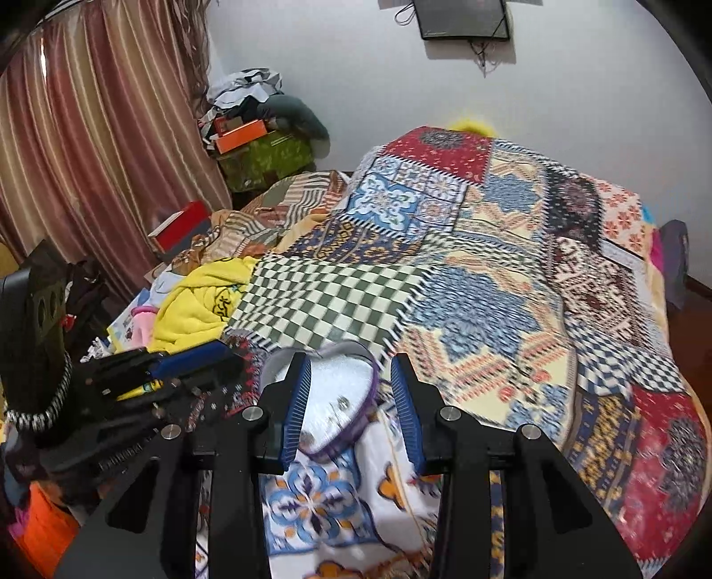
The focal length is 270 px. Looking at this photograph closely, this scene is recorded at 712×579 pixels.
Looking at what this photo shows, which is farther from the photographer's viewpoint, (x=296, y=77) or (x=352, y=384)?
(x=296, y=77)

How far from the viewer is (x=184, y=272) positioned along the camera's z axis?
73.9 centimetres

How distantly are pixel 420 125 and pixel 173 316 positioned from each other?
53.41 inches

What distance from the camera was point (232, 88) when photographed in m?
1.159

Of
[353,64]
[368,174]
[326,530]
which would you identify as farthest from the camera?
[353,64]

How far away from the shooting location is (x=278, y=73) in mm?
1150

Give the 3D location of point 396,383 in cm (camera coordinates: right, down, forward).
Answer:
(2.0, 3.6, 10.5)

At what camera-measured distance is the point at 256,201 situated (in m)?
1.089

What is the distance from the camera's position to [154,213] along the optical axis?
1.379m

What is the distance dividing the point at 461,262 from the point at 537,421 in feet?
0.677

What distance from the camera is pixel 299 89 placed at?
1314 millimetres

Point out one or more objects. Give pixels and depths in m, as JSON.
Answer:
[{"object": "orange box", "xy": [240, 133], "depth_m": 1.207}, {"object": "small pale jewel", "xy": [341, 403], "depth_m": 0.199}]

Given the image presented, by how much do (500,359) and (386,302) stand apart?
0.120 m

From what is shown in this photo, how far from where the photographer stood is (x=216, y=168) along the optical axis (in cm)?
151.0

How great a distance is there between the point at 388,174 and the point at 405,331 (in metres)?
0.409

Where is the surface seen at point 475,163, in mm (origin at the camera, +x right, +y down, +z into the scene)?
(289, -294, 518)

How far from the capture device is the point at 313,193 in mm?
966

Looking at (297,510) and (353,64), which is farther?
(353,64)
